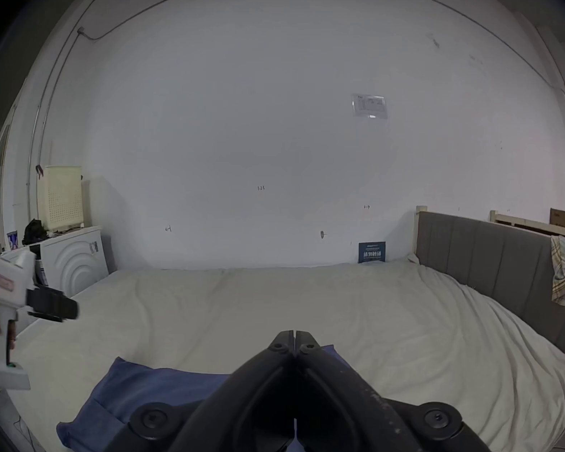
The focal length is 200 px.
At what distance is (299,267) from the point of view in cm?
111.9

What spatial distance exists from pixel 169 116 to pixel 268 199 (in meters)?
0.904

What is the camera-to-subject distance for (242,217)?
118.7cm

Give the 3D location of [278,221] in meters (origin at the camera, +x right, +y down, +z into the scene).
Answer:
(-0.021, -0.026, 1.177)

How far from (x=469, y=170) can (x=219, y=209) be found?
175.9 centimetres

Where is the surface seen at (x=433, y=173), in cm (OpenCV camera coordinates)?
(97.7, -36.7, 107.3)

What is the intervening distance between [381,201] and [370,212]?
9.5cm

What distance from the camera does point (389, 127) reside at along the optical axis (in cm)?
106.3

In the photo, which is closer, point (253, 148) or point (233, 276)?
point (233, 276)

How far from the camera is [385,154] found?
1087mm

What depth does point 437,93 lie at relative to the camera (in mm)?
983

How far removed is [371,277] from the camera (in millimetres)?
880

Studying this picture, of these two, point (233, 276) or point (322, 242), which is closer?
point (233, 276)

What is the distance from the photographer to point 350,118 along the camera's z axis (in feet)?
3.531

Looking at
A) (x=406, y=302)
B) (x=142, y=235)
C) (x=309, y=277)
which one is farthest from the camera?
(x=142, y=235)

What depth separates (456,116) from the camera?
991mm

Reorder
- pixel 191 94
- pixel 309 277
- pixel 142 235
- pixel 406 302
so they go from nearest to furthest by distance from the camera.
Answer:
pixel 406 302 → pixel 309 277 → pixel 191 94 → pixel 142 235

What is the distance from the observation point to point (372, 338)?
1.518 ft

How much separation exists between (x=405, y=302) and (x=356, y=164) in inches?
31.81

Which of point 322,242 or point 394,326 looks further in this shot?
point 322,242

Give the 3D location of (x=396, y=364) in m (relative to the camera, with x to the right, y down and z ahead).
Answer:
(0.264, 0.320, 0.352)

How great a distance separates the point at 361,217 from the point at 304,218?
1.116 ft

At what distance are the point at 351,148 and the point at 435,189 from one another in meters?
0.634
